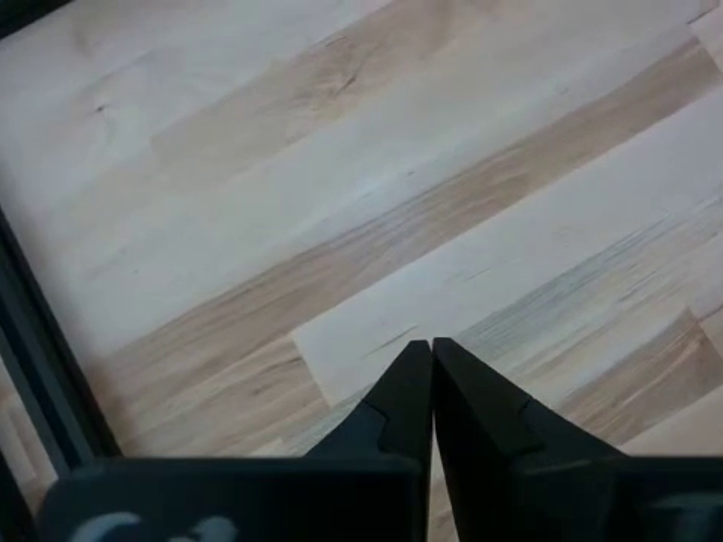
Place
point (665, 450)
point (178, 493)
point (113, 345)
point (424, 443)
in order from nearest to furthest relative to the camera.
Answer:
point (178, 493) → point (424, 443) → point (665, 450) → point (113, 345)

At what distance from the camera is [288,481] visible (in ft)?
0.12

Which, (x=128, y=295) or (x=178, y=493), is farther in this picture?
(x=128, y=295)

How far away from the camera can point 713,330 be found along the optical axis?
0.24 m

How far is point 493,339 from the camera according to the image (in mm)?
247

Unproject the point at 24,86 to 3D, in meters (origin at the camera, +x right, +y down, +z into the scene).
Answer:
(-0.189, -0.104, 0.282)

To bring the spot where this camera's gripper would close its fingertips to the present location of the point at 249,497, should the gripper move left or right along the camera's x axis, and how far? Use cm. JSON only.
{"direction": "left", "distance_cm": 2.3}

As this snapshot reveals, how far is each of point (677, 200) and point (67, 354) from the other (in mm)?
328

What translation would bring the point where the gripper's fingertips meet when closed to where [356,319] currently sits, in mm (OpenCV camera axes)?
(-18, 5, 145)

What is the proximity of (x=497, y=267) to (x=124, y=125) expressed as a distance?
21.8cm

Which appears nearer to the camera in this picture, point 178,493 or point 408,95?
point 178,493

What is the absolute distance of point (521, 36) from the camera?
263 mm

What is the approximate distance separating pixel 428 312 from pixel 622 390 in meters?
0.11

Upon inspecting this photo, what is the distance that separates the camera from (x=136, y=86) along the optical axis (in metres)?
0.28

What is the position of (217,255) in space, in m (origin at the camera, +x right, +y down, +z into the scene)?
(-0.076, -0.008, 0.263)

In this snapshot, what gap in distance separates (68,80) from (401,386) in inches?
11.51

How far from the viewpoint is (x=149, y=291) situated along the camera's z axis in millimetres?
264

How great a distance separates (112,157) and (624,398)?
0.983ft

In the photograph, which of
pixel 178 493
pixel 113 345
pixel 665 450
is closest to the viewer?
pixel 178 493

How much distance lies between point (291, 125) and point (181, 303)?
112 mm

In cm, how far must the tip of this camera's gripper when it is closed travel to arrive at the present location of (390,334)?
14.3

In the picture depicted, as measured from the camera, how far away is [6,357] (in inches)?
9.70

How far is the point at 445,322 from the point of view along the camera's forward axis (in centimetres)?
25.0

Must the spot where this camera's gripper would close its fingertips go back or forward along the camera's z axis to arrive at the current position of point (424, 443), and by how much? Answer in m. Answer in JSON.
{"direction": "back", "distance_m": 0.045}

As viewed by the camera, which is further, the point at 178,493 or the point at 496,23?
the point at 496,23

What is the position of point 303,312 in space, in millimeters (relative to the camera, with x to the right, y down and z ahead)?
(-30, 22, 256)

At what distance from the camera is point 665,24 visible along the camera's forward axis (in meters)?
0.26
